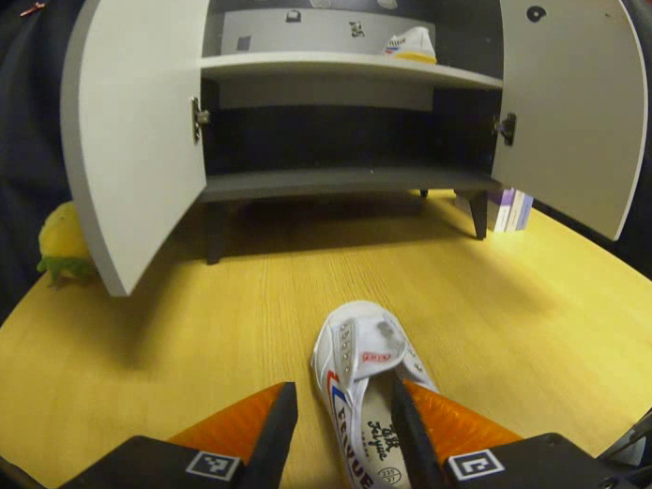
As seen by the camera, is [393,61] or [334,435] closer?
[334,435]

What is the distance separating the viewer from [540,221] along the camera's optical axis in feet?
1.94

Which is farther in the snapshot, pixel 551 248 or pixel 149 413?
pixel 551 248

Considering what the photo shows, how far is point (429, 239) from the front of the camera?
0.51 metres

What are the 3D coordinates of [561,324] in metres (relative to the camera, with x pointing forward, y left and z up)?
(0.294, -0.309, -0.121)

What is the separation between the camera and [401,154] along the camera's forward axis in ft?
2.00

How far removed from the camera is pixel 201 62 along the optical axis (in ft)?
0.95

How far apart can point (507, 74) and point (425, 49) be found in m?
0.14

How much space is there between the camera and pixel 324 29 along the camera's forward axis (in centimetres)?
49.1

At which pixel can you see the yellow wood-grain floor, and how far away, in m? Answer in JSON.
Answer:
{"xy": [137, 355], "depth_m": 0.268}

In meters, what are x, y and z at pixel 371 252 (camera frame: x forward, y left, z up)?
(0.475, -0.073, -0.014)

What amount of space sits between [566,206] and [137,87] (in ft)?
1.54

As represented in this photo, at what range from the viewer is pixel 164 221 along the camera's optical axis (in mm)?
244

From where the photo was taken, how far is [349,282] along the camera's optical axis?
1.311 feet

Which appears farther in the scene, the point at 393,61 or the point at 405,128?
the point at 405,128

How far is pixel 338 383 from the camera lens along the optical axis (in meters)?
0.21

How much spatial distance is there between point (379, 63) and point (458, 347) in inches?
16.07

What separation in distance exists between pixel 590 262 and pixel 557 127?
34.6cm
